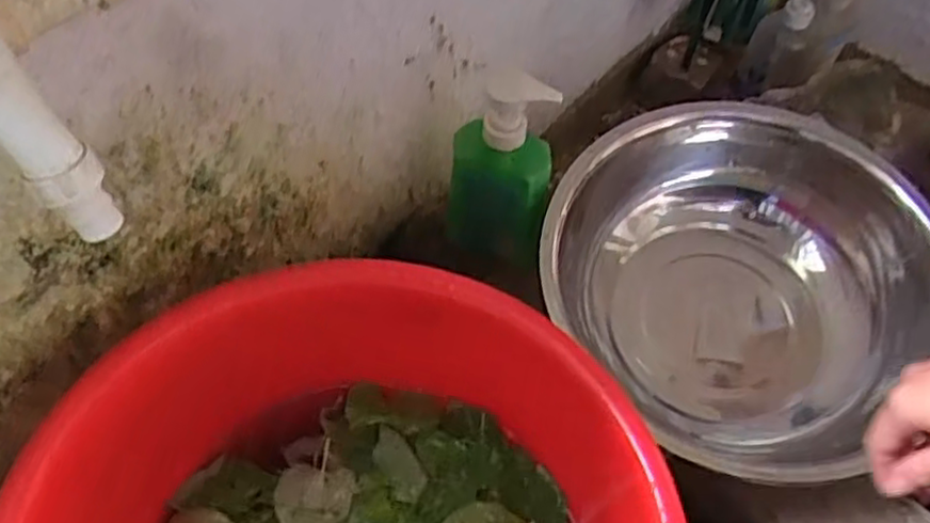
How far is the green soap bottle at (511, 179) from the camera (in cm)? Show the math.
Endpoints: (519, 70), (492, 258)
Physical span: about 16.2 cm
Apparent span = sqrt((519 - 492)^2 + (258 - 70)^2) = 190 px
Focal length: about 780 px
Depth = focal length * physical span / apparent span = 780 * 16.2 / 190 = 66.5 cm
